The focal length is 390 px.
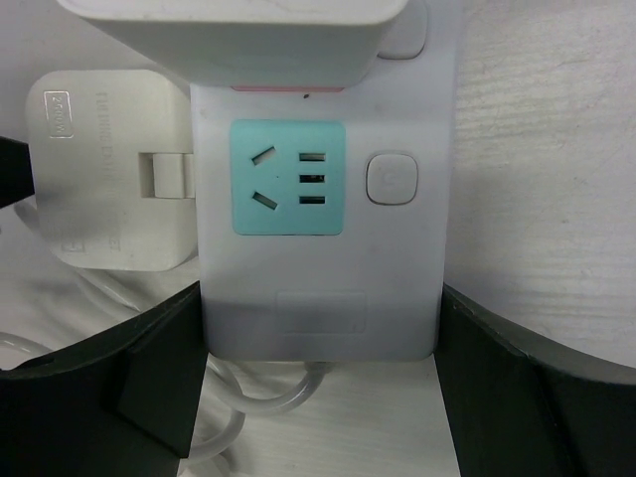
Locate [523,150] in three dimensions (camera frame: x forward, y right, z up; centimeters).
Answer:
(13.5, 6.8, 3.3)

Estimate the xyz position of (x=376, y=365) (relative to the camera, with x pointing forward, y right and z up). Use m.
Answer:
(0.165, 0.021, -0.051)

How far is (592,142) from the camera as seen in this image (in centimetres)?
12.8

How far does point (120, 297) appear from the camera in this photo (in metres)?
0.20

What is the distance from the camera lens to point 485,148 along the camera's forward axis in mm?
138

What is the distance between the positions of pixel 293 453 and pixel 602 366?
153 millimetres

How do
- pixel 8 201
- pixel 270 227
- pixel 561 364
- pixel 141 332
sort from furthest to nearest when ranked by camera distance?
pixel 8 201
pixel 270 227
pixel 141 332
pixel 561 364

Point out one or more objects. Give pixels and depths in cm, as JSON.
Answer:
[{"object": "strip", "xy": [318, 248], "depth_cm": 11.9}]

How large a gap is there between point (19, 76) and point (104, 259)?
134 mm

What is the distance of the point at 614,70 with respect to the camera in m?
0.12

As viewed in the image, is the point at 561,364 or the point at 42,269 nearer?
the point at 561,364

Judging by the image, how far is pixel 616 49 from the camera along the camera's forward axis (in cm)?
12.2

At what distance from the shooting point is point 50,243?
5.30 inches

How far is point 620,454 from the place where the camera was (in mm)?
57

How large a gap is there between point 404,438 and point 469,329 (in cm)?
8.6

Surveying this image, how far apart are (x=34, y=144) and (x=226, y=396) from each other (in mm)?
124

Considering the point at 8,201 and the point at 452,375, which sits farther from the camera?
the point at 8,201

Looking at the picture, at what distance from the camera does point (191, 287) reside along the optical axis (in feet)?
0.44
